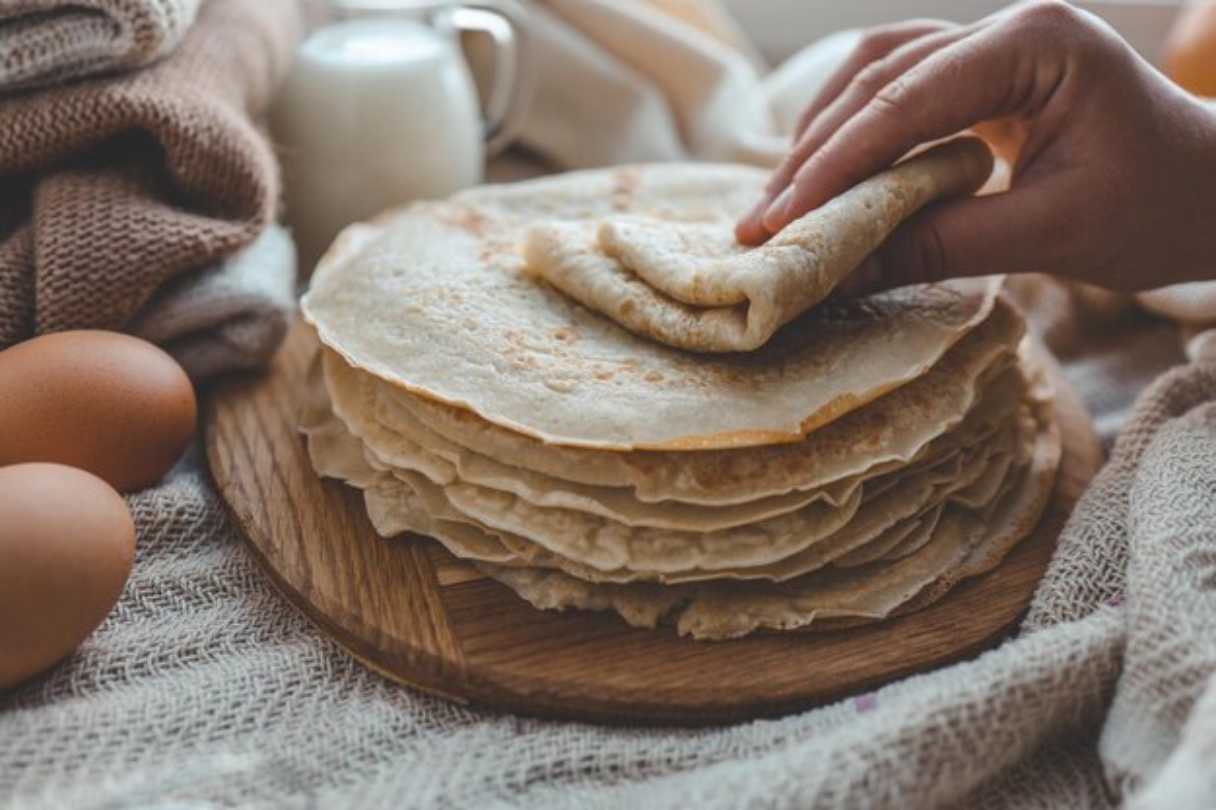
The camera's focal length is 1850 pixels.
Q: Work out how far the surface at x=74, y=511 is from the camera's viewpoint. Tell me briefly.
A: Somewhere near 44.7 centimetres.
Q: Work out how far the top crepe at x=577, y=358 is from the camera's viewpoint. Tell me briefly.
A: Somewhere near 49.2 centimetres.
Q: Work out how far the surface at x=762, y=438 is from the camera's viewpoint. Tell me briefly.
A: Somewhere near 45.9 centimetres.
Q: Work out how far the round wooden board at x=564, y=651 is from the camera's viewpoint. Tell me briefly.
A: Somewhere near 46.7 centimetres.
